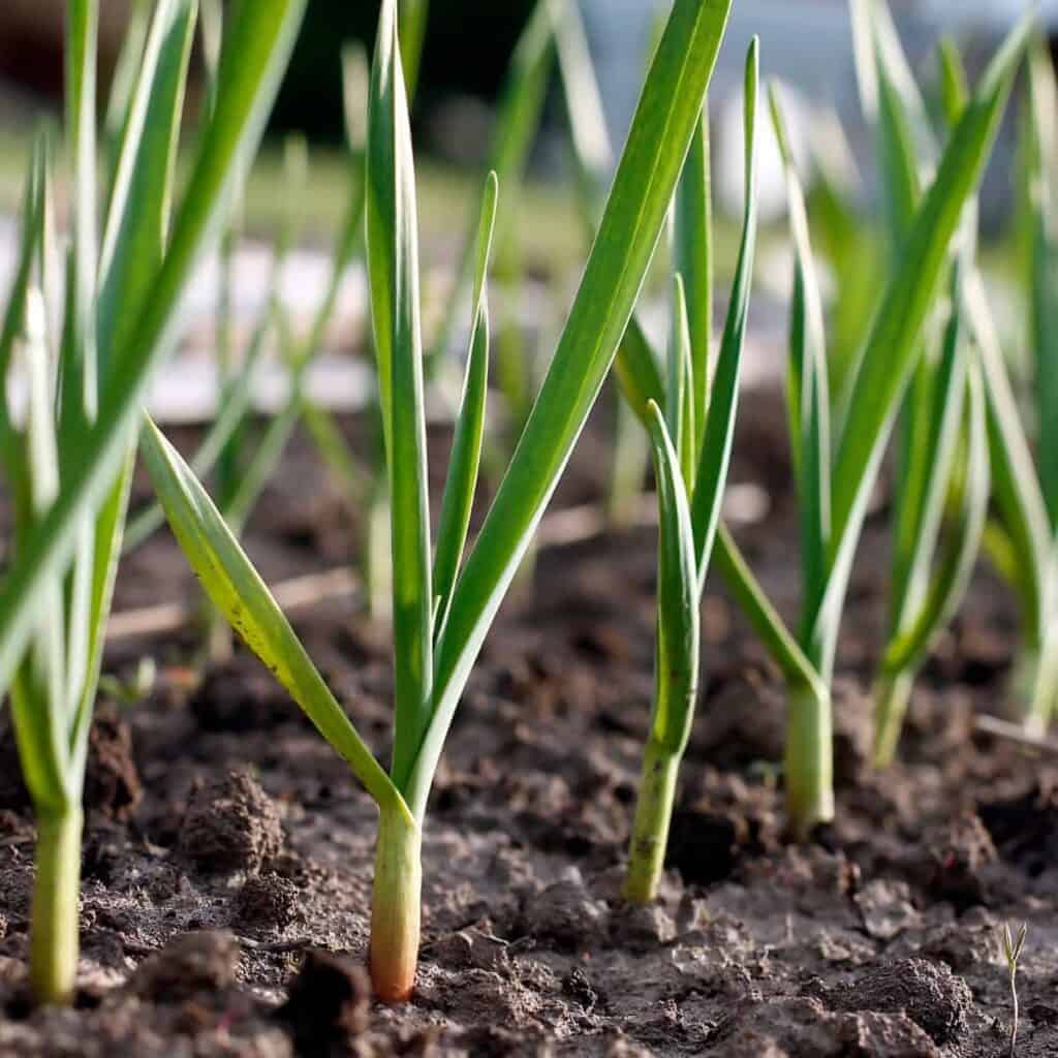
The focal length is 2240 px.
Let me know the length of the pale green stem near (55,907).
Best guess, 3.8 centimeters.
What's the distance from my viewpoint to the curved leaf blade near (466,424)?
Roughly 51.4 centimeters from the viewpoint.
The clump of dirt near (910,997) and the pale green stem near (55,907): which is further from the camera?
The more distant is the clump of dirt.
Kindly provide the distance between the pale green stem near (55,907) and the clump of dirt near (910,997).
Estimated: 20.6 centimeters.
